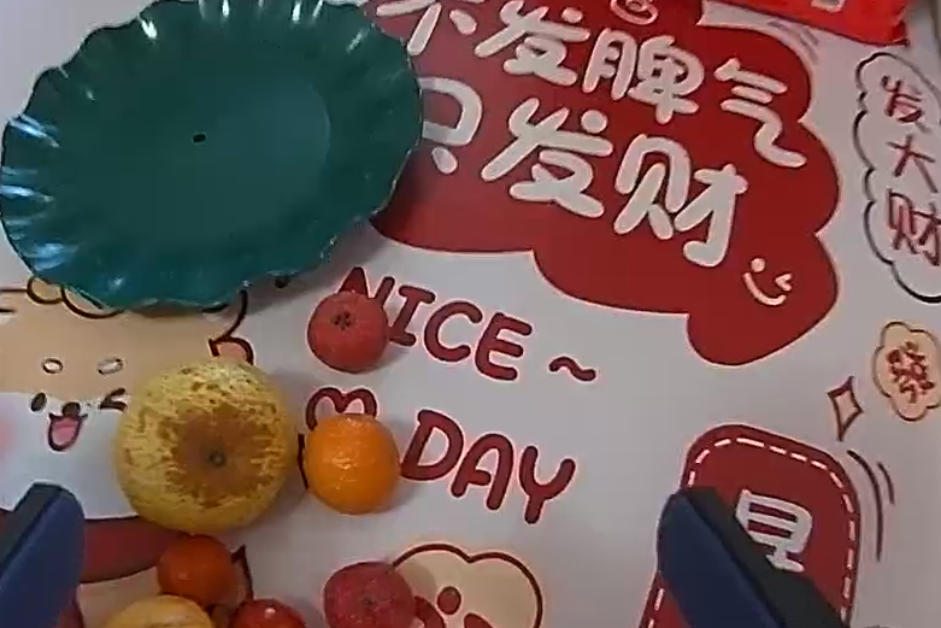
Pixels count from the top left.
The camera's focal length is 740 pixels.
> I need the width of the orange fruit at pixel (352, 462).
approx. 3.7 cm
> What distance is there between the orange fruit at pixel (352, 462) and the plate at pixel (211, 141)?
approx. 21.3 cm
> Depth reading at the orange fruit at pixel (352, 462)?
approx. 26.9 cm
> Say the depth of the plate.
approx. 40.1 cm
